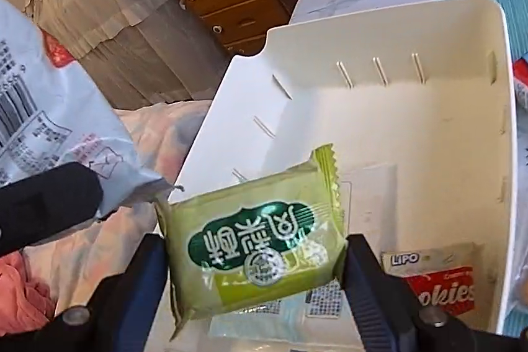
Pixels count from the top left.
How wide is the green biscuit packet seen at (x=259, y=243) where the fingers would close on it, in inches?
1.5in

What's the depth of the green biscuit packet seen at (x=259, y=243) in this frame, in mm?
110mm

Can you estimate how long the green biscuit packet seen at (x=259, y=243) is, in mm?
55mm

